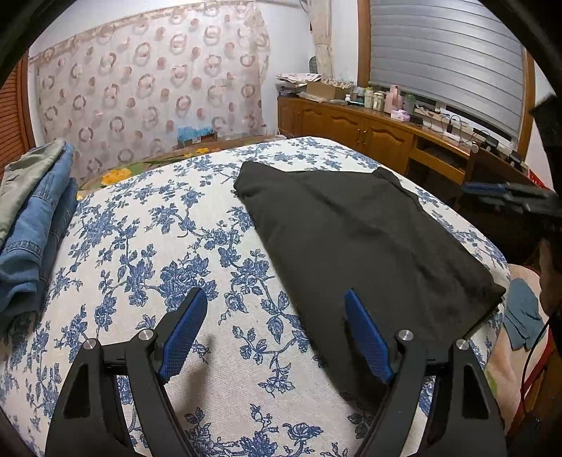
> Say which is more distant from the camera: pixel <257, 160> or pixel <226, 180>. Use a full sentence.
Of pixel <257, 160> and pixel <226, 180>, the camera is farther from pixel <257, 160>.
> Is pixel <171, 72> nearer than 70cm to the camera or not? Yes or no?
no
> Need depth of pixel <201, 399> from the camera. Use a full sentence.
Along the camera's viewing axis, pixel <201, 399> is 9.0cm out.
